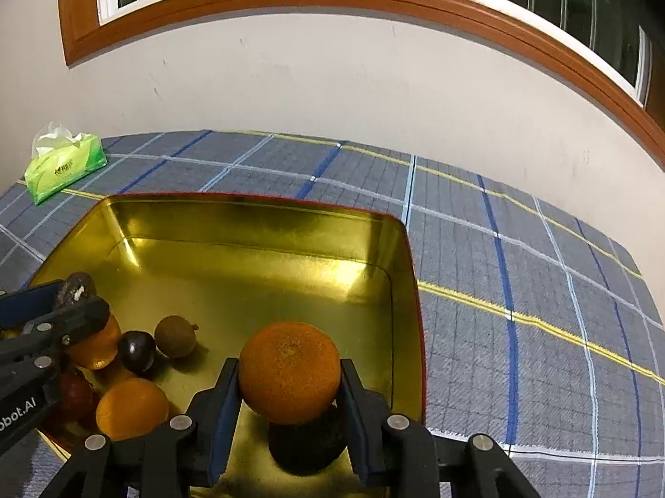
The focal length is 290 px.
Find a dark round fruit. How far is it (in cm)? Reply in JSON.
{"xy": [137, 345], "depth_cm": 14.6}
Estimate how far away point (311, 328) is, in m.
0.111
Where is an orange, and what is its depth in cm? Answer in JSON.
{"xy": [288, 363], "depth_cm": 9.8}
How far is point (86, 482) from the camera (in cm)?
4.5
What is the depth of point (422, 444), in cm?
6.2
